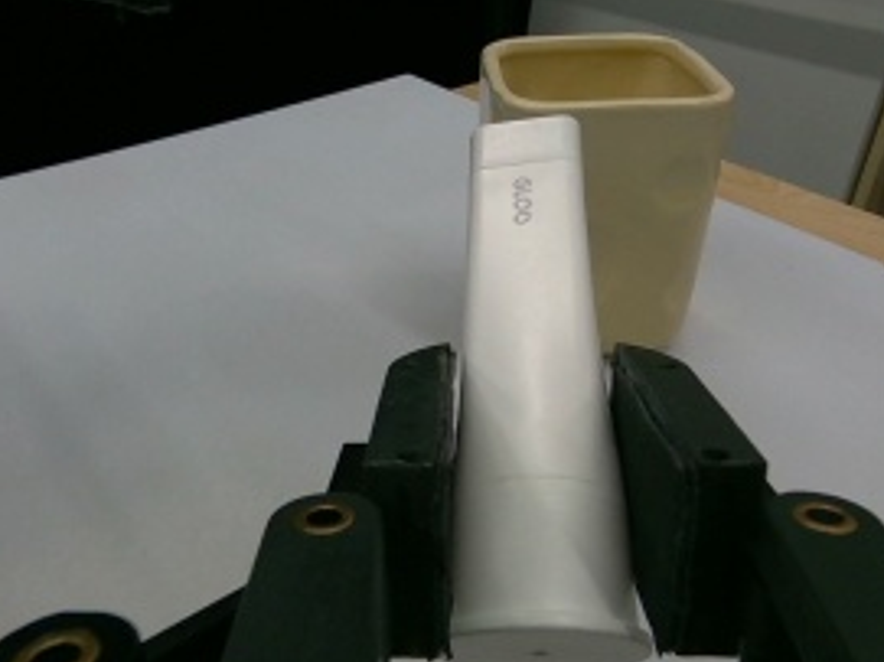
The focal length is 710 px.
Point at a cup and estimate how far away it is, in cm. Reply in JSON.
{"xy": [631, 177], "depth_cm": 24.0}
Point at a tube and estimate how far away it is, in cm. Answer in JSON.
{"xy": [539, 409], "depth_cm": 8.1}
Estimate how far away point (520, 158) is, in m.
0.11
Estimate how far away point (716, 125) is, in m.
0.23
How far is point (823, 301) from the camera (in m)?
0.33
